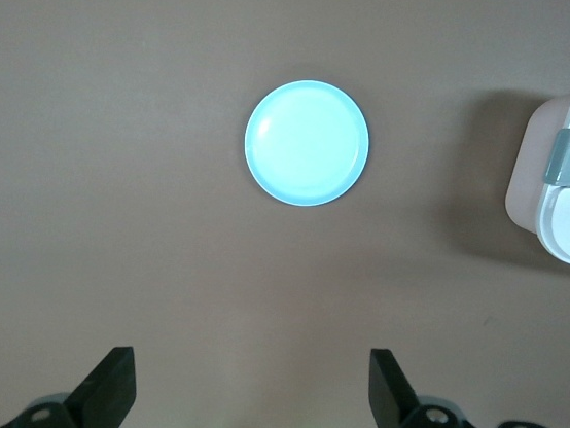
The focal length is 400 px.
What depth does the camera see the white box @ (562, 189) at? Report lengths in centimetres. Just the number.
46.5

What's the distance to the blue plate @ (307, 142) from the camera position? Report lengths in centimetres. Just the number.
61.3

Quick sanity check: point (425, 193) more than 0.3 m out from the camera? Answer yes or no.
Yes.

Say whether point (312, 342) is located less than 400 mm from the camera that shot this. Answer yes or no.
No.

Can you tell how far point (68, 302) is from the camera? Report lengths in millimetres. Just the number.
676

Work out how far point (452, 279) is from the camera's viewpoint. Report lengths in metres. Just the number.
0.645

